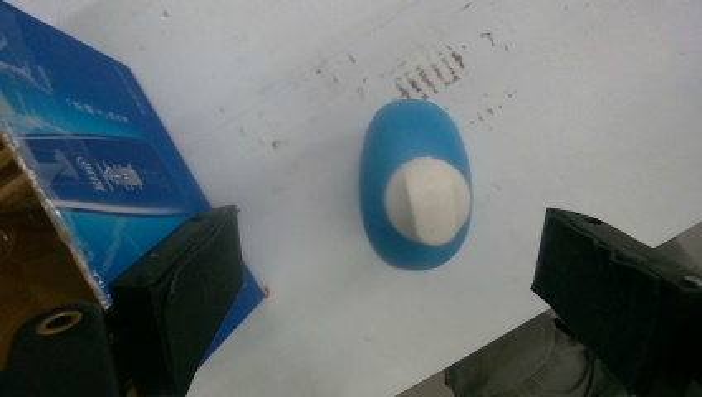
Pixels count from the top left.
Q: Which is the closer of the two, the spot at pixel (x=283, y=83) or the dull white plastic cap at pixel (x=427, y=200)? Tell me briefly.
A: the dull white plastic cap at pixel (x=427, y=200)
Q: Which is at less depth: the spot at pixel (x=658, y=71) or the box at pixel (x=100, y=174)? Tell me briefly.
A: Going with the box at pixel (x=100, y=174).
Q: quick check: the spot at pixel (x=507, y=162) or the spot at pixel (x=32, y=105) closer to cam? Tell me briefly.
A: The spot at pixel (x=32, y=105) is nearer the lens.
Q: Of the two, the spot at pixel (x=396, y=293) and the spot at pixel (x=423, y=133), which one is farther back? Tell me briefly.
A: The spot at pixel (x=396, y=293), it's more distant.
Q: Taking 10 centimeters as the threshold, is the spot at pixel (x=186, y=156) beyond it from the camera? (yes/no)
A: yes
Q: What is the direct line distance between the dull white plastic cap at pixel (x=427, y=200) and the box at pixel (x=100, y=174)? Tell me briefly.
A: I get 18.8 centimeters.
